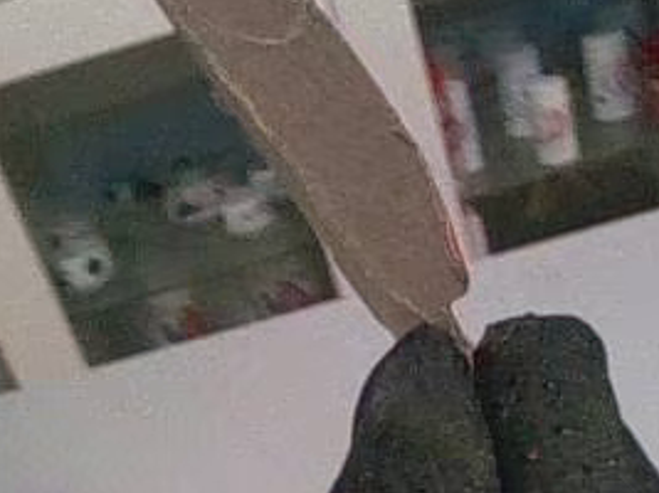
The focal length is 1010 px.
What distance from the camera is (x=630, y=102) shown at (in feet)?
2.97

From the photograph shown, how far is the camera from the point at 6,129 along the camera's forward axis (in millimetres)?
847

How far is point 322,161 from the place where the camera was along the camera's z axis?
107 millimetres

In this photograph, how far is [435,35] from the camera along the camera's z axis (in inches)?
33.66

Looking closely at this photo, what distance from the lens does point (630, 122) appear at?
2.989 ft

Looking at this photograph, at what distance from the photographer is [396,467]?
71 mm

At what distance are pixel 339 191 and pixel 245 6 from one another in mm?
21

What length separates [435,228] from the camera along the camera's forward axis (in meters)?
0.11

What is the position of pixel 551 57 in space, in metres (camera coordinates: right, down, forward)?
(0.197, -0.166, 0.891)

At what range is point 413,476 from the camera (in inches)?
2.74

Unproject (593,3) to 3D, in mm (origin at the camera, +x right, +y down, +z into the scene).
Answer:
(231, -211, 875)

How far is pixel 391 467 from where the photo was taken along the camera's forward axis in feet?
0.23

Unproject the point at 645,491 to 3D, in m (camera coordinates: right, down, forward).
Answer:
(0.022, 0.017, 0.068)

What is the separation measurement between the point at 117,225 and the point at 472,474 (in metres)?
0.86
